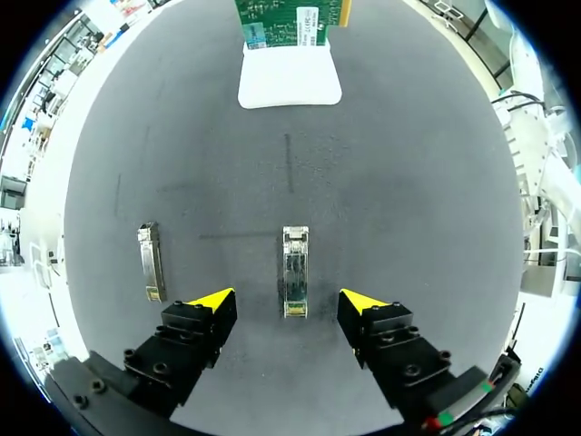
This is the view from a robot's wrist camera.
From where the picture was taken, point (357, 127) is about 4.9 inches away.
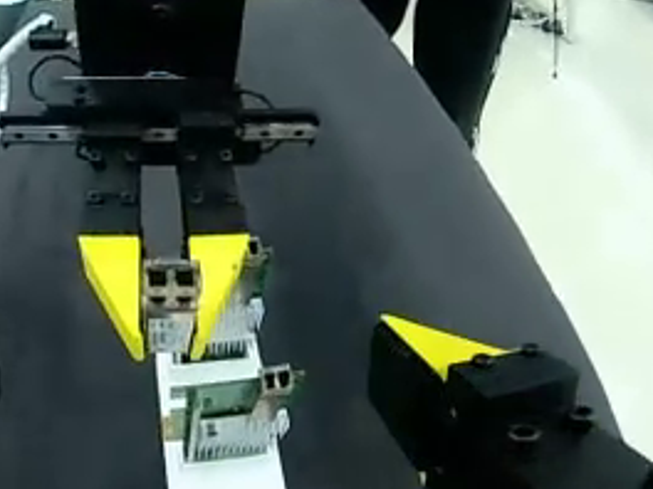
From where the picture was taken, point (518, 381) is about 3.2 inches away.
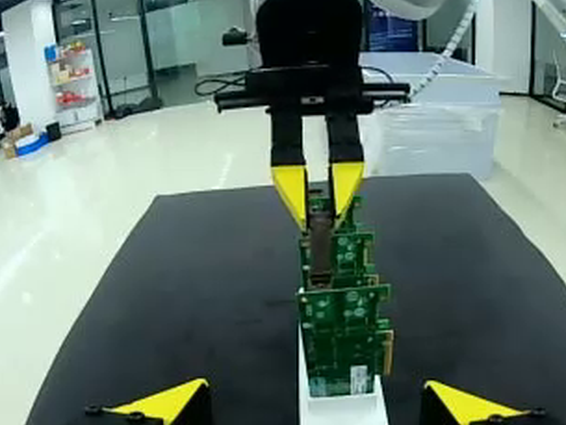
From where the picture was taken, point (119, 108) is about 223.6 inches away.
